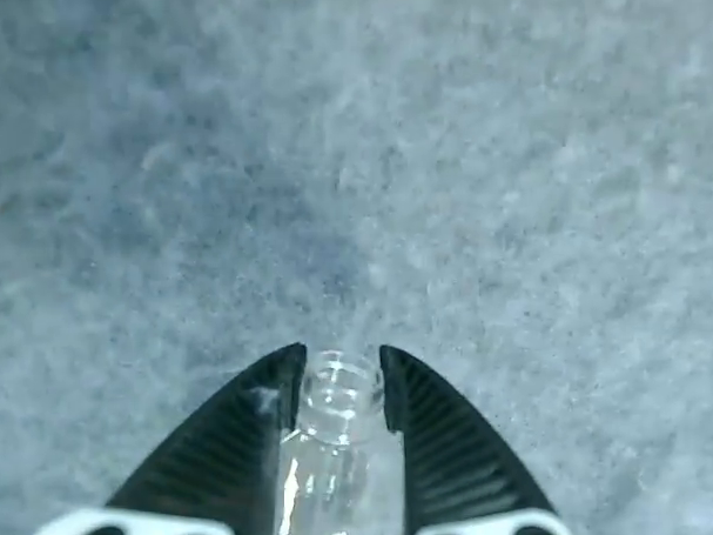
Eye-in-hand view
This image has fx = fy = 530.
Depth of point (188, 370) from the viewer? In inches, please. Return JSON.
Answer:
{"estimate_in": 5.7}
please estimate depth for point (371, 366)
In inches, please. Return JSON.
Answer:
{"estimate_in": 5.6}
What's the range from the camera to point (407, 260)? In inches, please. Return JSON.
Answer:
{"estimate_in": 5.4}
